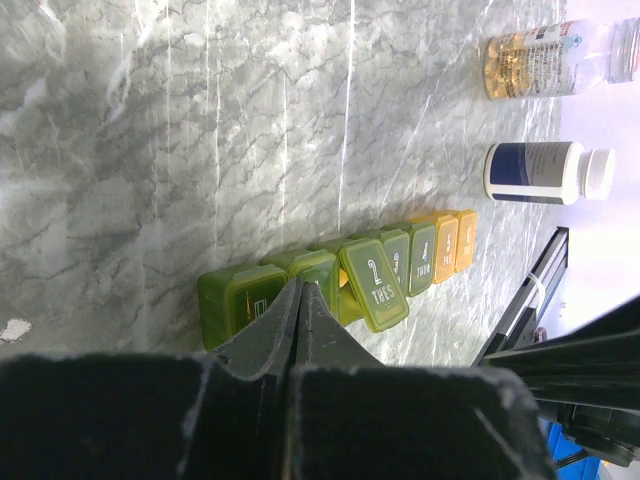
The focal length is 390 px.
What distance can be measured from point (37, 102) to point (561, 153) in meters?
0.33

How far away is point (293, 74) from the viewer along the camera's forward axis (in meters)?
0.17

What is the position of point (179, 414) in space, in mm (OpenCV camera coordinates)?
(-11, 14, 32)

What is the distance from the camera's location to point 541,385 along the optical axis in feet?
0.36

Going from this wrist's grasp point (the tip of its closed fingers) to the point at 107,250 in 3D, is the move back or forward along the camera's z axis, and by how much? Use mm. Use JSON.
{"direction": "back", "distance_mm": 26}

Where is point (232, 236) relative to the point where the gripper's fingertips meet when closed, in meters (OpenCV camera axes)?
(-0.029, -0.020, 0.008)

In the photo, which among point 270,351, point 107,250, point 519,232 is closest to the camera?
point 270,351

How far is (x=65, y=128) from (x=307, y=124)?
98 mm

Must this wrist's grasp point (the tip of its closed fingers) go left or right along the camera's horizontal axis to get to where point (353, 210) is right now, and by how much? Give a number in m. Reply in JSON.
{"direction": "right", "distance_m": 0.025}

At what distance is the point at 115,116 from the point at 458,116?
24.3 cm

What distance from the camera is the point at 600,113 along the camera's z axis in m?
0.52

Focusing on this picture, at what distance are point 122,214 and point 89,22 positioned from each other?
0.183 feet

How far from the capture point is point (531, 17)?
0.37m

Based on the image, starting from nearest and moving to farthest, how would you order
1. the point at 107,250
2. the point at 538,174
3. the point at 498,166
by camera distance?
the point at 107,250 → the point at 538,174 → the point at 498,166

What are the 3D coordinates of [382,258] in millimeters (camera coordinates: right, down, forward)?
(29, 7, 181)

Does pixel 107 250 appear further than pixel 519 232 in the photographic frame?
No

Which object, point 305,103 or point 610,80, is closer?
point 305,103

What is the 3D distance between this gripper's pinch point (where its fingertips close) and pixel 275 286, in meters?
0.01

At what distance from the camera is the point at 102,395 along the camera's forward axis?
0.03 metres

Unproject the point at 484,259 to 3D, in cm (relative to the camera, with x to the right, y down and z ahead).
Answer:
(15.7, 1.6, 37.0)

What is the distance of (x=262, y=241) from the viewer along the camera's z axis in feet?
0.56

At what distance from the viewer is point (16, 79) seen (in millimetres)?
101

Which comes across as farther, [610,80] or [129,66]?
[610,80]

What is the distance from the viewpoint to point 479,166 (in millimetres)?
330

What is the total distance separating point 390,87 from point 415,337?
0.17 m

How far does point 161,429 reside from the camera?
0.03m

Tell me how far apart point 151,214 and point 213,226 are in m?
0.03
